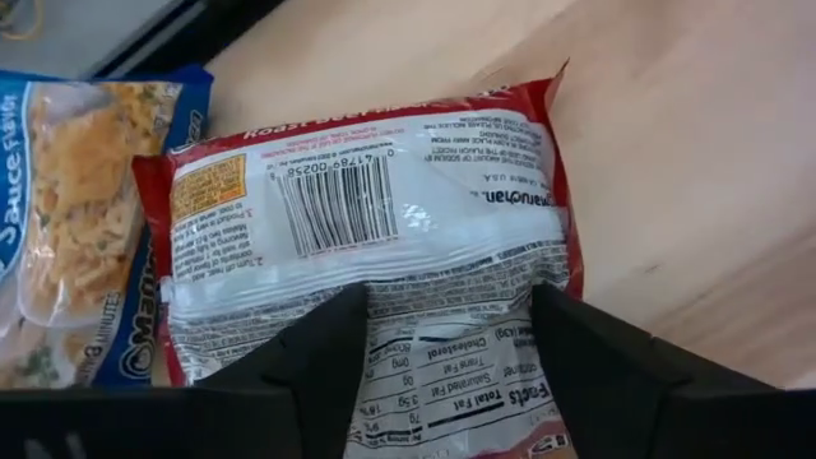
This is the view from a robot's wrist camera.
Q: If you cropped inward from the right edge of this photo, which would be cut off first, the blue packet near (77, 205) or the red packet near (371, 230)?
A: the red packet
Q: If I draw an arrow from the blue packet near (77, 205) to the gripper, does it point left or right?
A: right
